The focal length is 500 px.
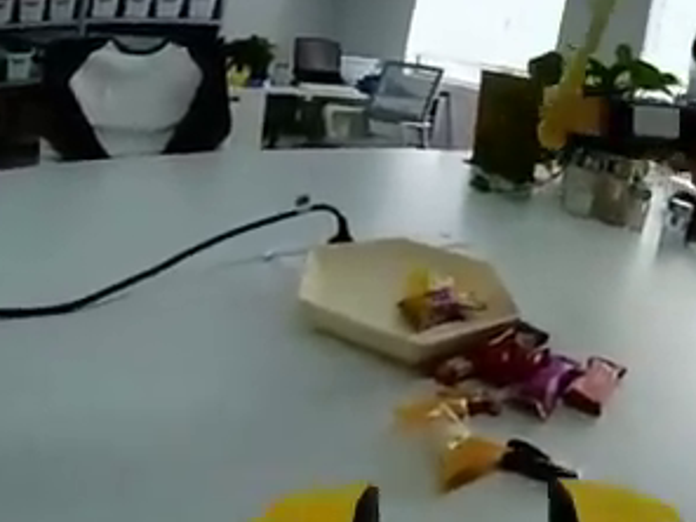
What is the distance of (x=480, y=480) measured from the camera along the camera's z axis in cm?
27.4

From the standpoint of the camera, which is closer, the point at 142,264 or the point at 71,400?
the point at 71,400

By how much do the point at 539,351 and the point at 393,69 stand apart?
277.6 centimetres

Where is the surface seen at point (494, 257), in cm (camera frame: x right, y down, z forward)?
(19.2, -0.5, 63.0)

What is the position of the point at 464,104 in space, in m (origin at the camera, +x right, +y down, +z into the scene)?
(0.802, -1.132, 3.367)

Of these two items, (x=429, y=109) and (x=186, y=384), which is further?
(x=429, y=109)

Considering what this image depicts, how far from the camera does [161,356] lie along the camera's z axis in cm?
36.8

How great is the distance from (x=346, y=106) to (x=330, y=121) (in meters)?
0.146

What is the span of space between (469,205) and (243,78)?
2391 millimetres

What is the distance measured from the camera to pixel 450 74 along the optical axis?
11.821 feet

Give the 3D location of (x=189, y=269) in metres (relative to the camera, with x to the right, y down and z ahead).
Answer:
(-0.171, 0.008, 0.512)

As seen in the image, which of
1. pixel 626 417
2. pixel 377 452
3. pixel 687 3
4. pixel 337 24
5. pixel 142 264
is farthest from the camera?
pixel 337 24

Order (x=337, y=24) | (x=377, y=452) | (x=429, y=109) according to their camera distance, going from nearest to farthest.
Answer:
(x=377, y=452) < (x=429, y=109) < (x=337, y=24)

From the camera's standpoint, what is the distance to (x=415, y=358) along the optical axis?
376 millimetres

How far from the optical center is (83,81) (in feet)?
3.075

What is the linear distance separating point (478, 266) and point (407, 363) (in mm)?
172

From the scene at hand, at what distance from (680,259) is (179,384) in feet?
2.605

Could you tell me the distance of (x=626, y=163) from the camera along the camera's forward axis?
0.821m

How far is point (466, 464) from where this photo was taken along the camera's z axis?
272 millimetres

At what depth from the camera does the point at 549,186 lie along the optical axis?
1.098 meters

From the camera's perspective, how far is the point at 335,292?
1.584ft

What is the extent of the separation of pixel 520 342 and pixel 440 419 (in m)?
0.143
